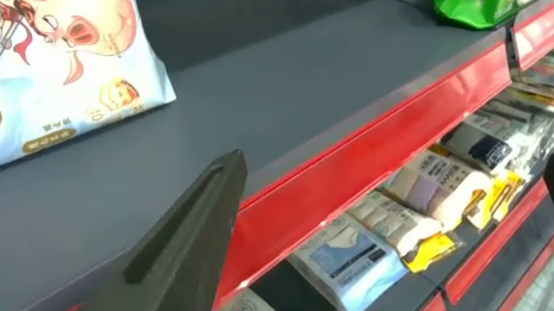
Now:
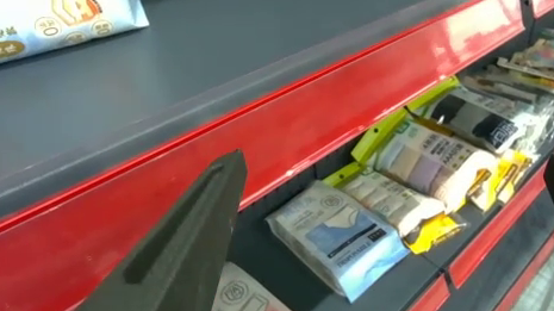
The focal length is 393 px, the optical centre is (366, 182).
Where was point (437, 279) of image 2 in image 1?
[435, 296]
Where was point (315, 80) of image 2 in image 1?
[323, 159]
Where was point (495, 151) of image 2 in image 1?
[489, 172]
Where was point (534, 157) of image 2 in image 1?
[527, 178]
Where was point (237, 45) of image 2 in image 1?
[255, 124]
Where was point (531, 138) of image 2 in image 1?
[525, 158]
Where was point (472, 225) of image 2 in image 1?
[468, 244]
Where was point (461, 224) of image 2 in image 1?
[457, 243]
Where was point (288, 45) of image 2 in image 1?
[300, 125]
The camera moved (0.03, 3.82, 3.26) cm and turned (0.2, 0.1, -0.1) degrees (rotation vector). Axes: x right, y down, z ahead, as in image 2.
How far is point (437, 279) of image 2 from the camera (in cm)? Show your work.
Match in image 1: (435, 296)
Lens distortion: small
With the camera's turn undone = (435, 296) rotated by (-0.2, -0.1, 0.1) degrees = (434, 298)
Parallax in y = 298 - 279 = 19 px
Pixels from centre = 298 - 182 = 116 px
Depth = (focal length * move down - pixels from centre * move ahead) / parallax = (393 * 3.82 - 116 * 3.26) / 19 = (1501.26 - 378.16) / 19 = 1123.1 / 19 = 59.1 cm
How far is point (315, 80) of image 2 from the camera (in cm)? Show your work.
Match in image 1: (323, 159)
Lens distortion: small
With the camera's turn undone = (323, 159) rotated by (-0.2, -0.1, 0.1) degrees = (322, 160)
Parallax in y = 160 - 80 = 80 px
Pixels from centre = 160 - 182 = -22 px
Depth = (focal length * move down - pixels from centre * move ahead) / parallax = (393 * 3.82 - (-22) * 3.26) / 80 = (1501.26 - (-71.72)) / 80 = 1572.98 / 80 = 19.7 cm
